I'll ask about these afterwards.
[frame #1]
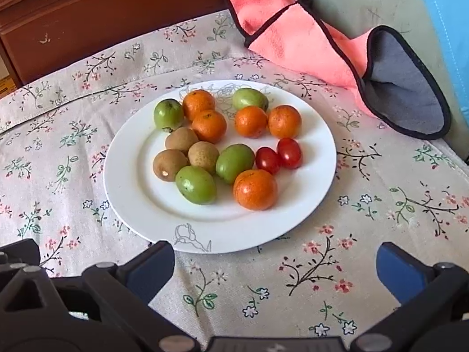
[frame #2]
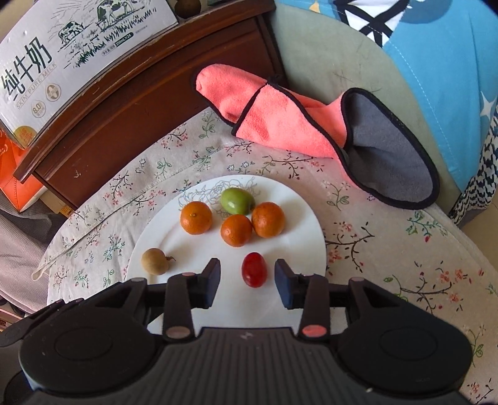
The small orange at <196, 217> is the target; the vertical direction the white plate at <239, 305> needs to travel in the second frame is up.
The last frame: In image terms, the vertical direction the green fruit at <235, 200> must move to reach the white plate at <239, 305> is down.
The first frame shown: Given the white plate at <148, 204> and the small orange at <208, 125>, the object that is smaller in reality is the small orange.
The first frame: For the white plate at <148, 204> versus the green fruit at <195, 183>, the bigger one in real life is the white plate.
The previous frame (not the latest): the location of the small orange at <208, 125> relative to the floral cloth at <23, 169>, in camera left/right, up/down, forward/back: 216 mm to the right, 40 mm up and 2 mm back
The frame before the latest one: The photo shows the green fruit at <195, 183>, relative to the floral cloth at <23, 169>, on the right.
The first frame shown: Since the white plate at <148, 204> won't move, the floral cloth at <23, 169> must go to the right in the image to meet it.
